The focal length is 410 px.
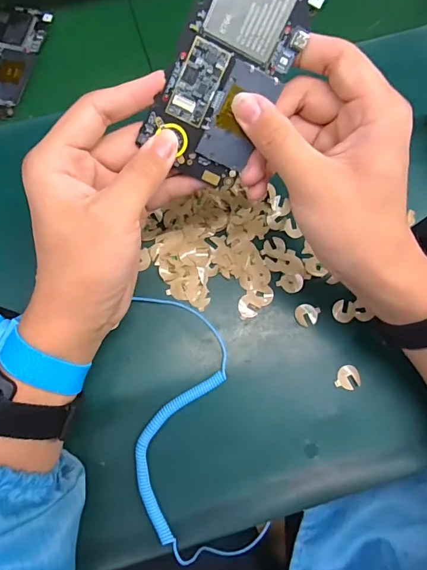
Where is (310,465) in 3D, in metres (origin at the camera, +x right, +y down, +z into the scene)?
(0.069, 0.128, 0.309)

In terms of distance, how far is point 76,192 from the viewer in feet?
0.717

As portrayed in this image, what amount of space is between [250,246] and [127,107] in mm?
154

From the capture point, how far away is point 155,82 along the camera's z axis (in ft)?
0.757

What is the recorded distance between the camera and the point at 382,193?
0.229 meters

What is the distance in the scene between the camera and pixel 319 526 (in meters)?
0.441

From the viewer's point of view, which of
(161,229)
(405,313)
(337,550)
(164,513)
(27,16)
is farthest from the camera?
(337,550)

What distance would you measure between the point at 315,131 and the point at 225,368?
180 millimetres

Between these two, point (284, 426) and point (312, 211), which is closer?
point (312, 211)

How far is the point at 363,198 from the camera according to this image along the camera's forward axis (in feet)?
0.745

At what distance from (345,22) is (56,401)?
45.1 cm

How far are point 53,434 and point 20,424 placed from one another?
0.064ft

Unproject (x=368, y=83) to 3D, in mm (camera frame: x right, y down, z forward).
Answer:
(84, -109, 224)

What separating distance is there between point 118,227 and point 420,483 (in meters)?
0.416

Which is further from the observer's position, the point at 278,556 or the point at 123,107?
the point at 278,556

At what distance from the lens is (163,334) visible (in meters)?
0.323

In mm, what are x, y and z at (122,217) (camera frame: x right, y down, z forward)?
(-48, -36, 212)

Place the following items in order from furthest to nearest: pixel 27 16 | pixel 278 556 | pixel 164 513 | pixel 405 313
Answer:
pixel 278 556
pixel 27 16
pixel 164 513
pixel 405 313

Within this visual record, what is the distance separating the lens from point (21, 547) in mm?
232

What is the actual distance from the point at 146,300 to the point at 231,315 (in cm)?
6.8

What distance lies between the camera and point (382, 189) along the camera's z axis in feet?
0.745

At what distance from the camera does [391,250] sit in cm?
24.2
